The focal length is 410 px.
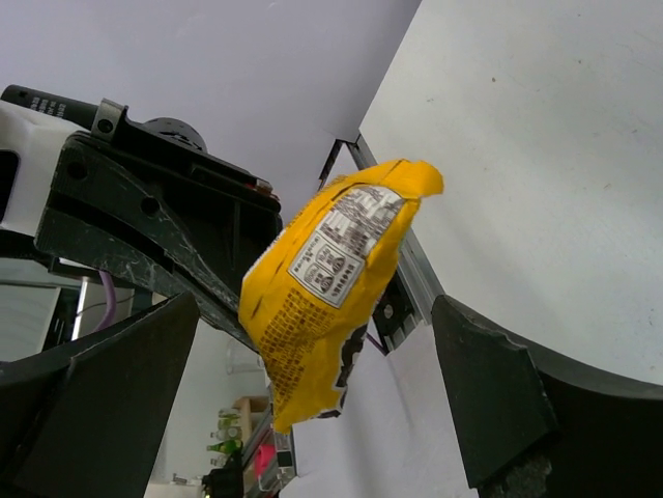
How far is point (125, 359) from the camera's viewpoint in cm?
9.6

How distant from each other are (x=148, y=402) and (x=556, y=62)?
0.451m

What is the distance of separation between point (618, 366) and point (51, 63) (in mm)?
797

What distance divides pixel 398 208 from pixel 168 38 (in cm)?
64.9

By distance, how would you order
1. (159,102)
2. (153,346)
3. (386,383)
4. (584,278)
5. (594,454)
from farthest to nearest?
(159,102), (386,383), (584,278), (153,346), (594,454)

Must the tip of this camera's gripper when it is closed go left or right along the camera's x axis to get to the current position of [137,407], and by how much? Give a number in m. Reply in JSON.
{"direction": "left", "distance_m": 0.043}

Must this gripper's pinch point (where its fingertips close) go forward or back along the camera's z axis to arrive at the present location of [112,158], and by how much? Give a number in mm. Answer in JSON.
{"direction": "forward", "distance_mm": 27}

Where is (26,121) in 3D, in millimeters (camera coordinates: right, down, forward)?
(-137, -60, 180)

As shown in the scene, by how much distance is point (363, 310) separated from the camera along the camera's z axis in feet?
0.444

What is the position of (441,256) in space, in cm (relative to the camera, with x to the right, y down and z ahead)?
(13.7, 0.2, 50.7)

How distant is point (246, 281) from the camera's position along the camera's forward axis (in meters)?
0.151

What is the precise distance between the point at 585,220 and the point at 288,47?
0.540 metres

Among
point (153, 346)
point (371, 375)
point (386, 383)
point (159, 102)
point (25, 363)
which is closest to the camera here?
point (25, 363)

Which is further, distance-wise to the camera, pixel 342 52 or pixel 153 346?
pixel 342 52

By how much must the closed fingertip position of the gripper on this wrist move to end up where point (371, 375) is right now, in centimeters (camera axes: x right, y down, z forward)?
(6.7, 16.7, 47.4)

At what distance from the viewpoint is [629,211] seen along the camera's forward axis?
0.314 m

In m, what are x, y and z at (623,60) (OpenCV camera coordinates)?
(0.242, -0.162, 0.334)

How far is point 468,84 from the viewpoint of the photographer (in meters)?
0.501

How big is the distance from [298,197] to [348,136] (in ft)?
0.580

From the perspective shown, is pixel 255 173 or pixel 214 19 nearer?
pixel 214 19

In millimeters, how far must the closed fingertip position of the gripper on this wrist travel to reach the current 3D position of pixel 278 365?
26

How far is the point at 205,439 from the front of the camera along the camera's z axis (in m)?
1.982

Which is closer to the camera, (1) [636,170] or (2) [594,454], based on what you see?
(2) [594,454]

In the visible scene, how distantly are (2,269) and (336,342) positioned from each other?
9.556ft

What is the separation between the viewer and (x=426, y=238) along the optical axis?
540 millimetres

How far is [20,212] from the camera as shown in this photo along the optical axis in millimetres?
188

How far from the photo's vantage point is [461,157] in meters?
0.497
